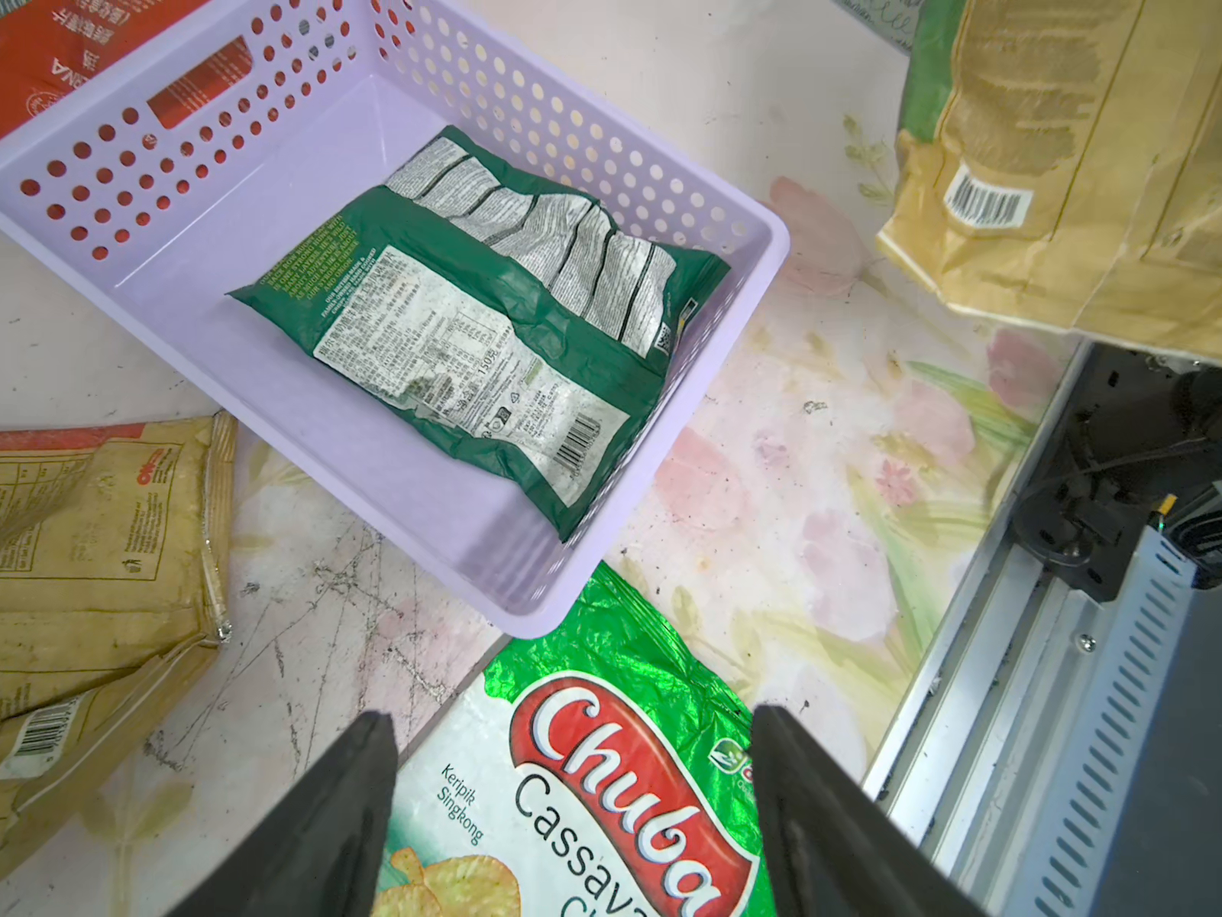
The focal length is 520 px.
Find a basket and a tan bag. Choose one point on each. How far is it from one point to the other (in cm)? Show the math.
Basket: at (156, 212), depth ≈ 31.5 cm
Tan bag: at (40, 549), depth ≈ 24.4 cm
Gap across the image ≈ 18.0 cm
Depth gap = 31.5 - 24.4 = 7.1 cm
Distance = √(gap across the image² + depth gap²) = √(18.0² + 7.1²) = 19.3 cm
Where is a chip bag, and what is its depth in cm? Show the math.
Location: (472, 291)
Edge pixels: (399, 415), (565, 187)
Size in the image = √((565 - 399)² + (415 - 187)²) = 282 px
Real size ≈ 16.8 cm
Distance = focal length · real size / size in the image = 520 · 16.8 / 282 = 31.0 cm
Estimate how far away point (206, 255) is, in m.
0.33
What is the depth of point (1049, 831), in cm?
28.8
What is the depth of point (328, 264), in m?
0.30
